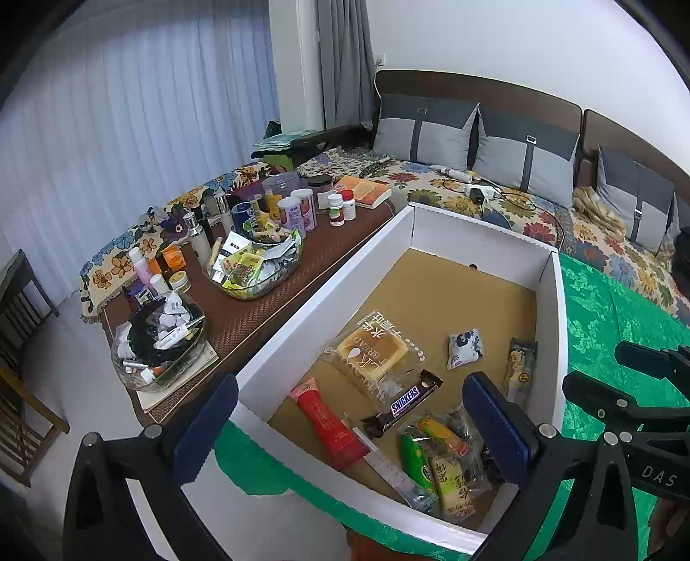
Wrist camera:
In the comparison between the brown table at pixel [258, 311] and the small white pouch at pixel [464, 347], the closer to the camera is the small white pouch.
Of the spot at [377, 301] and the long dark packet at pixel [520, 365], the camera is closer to the long dark packet at pixel [520, 365].
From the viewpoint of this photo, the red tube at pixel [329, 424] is 0.266 m away.
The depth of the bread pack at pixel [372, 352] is 0.318 m.
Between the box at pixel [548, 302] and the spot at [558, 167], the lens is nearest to the box at pixel [548, 302].
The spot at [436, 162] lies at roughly 1.212 m from the camera.
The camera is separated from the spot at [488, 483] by 0.218 m.
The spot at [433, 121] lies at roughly 1.147 m from the camera.
